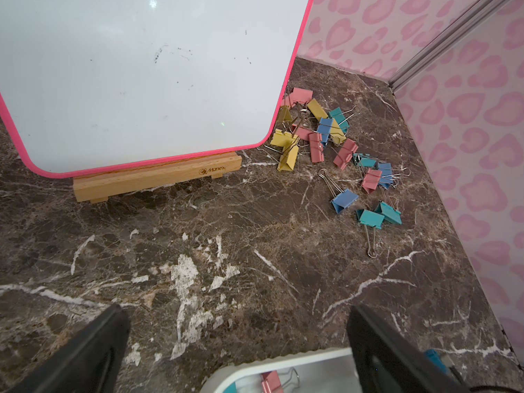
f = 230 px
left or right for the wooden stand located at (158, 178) left
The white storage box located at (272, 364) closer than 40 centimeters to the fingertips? yes
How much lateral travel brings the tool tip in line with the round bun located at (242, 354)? I can't spot any round bun.
